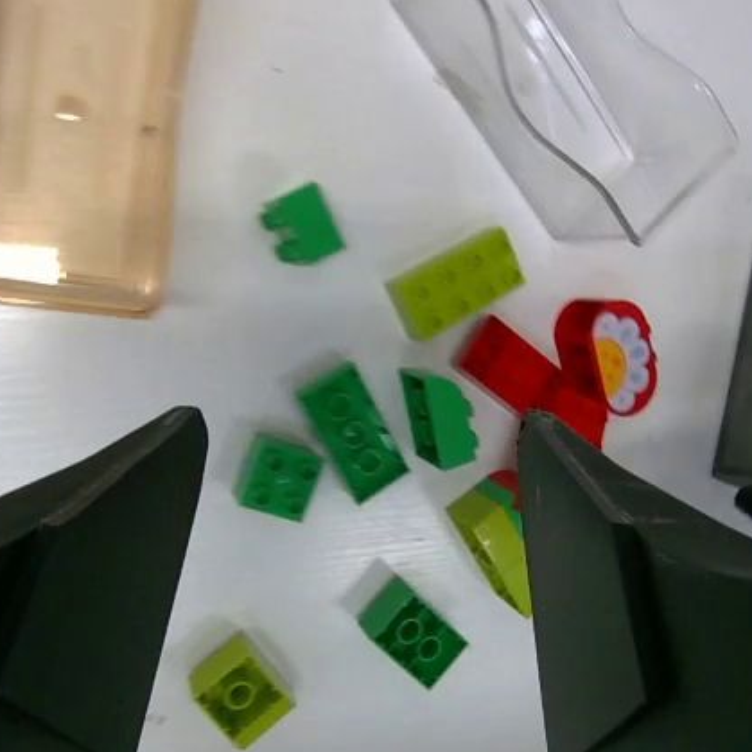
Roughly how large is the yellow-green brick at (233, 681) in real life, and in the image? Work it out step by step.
Actual span ≈ 4.4 cm
Edge pixels: (210, 655), (271, 725)
Span in the image = √((271 - 210)² + (725 - 655)²) = 93 px
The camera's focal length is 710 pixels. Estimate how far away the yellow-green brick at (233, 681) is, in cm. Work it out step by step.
Distance = focal length · actual span / span in the image = 710 · 4.4 / 93 = 33.6 cm
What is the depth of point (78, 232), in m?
0.29
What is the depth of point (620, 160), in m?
0.39
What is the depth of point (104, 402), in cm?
30.6
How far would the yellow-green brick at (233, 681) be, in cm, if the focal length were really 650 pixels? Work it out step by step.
Distance = focal length · actual span / span in the image = 650 · 4.4 / 93 = 30.8 cm
